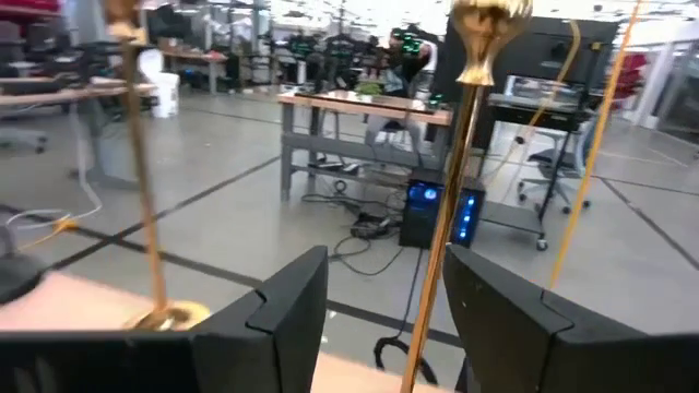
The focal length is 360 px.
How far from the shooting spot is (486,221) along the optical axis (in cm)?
269.6

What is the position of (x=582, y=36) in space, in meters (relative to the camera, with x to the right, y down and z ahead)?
(1.353, -0.950, 2.048)

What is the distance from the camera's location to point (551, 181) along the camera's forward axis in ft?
8.511

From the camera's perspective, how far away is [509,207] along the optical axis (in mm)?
2874

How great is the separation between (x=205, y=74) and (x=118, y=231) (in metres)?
4.487

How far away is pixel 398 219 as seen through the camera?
8.247 feet

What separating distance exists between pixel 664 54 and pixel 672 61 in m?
0.165

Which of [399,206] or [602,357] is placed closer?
[602,357]

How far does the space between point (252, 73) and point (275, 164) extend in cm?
307.5

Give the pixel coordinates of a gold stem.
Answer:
[455,187]

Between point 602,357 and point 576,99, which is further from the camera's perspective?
point 576,99

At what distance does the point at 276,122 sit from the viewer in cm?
517.6

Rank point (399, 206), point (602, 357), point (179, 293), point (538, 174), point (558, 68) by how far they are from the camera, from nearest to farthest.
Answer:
1. point (602, 357)
2. point (179, 293)
3. point (558, 68)
4. point (399, 206)
5. point (538, 174)

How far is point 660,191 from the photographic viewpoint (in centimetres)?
398.7

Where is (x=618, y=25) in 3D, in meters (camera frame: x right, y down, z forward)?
(1.496, -0.969, 1.958)

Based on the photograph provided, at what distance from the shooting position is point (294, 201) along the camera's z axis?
2841 millimetres

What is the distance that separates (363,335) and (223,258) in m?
0.962

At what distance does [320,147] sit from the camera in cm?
261.6
